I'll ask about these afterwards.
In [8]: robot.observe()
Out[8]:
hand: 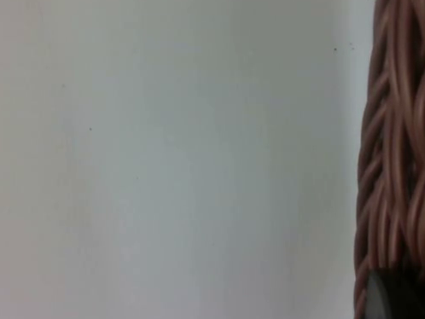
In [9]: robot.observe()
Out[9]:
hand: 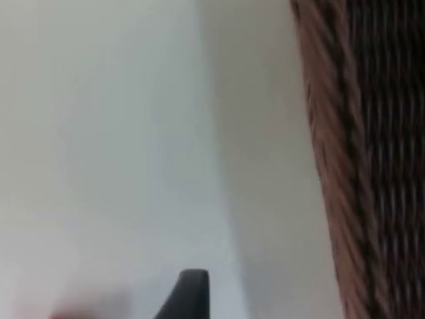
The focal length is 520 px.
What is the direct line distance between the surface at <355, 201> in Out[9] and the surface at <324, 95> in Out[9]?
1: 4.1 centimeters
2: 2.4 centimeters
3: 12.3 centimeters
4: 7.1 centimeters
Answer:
1
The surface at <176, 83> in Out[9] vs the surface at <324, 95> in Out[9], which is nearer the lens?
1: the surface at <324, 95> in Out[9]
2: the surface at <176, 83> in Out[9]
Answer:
1
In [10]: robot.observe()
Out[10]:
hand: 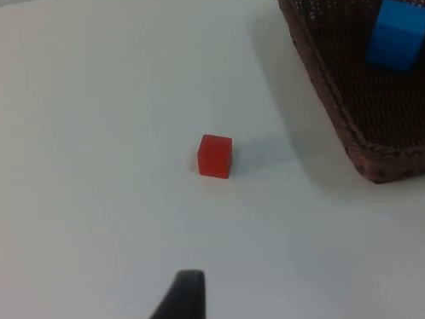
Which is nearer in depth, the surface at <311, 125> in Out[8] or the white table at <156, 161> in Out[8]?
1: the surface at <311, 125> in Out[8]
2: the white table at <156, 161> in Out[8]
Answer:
2
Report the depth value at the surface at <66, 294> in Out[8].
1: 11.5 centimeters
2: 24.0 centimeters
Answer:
2
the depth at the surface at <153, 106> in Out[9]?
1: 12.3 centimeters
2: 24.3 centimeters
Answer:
2
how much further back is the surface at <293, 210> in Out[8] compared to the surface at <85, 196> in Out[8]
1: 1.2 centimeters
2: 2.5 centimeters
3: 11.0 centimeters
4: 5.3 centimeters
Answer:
4
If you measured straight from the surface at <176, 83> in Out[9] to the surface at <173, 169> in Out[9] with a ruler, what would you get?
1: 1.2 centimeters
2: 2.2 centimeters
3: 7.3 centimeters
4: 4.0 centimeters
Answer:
4
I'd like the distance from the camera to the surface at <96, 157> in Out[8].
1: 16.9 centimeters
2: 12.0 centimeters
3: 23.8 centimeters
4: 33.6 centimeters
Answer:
3
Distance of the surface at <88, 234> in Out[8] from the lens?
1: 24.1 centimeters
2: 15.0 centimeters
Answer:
1
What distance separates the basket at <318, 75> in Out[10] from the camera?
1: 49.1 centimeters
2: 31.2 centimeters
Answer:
1
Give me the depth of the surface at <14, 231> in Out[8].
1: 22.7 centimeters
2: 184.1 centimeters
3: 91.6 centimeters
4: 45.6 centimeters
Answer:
1
